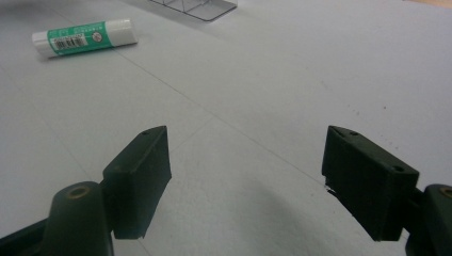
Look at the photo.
* **max dimension of the glue stick at (70, 40):** 9.8 cm
* **the glue stick at (70, 40) camera depth:** 23.3 cm
